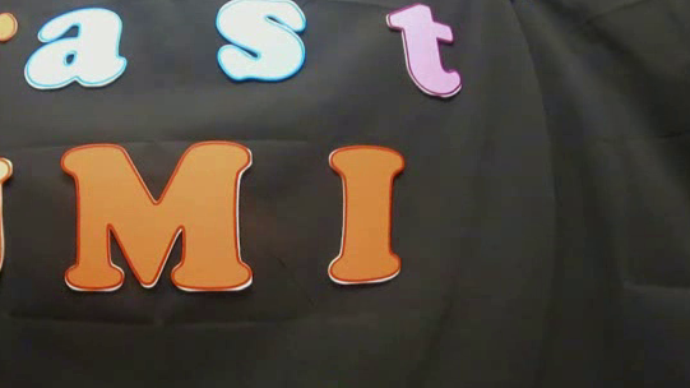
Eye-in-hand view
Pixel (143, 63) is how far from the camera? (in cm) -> 72.1 centimeters.
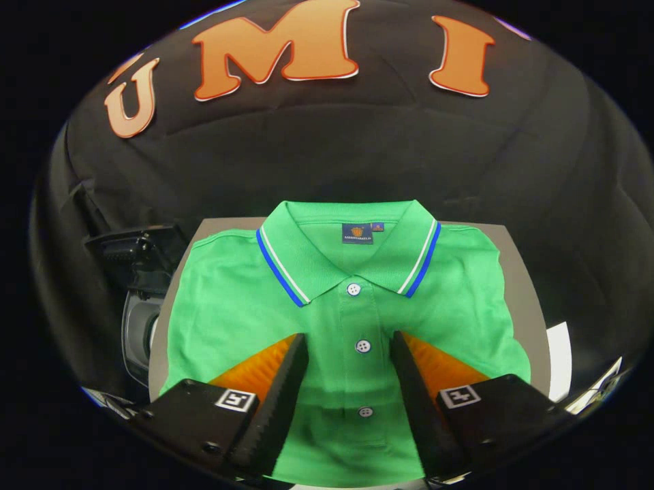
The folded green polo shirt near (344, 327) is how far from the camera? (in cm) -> 12.9 centimeters.
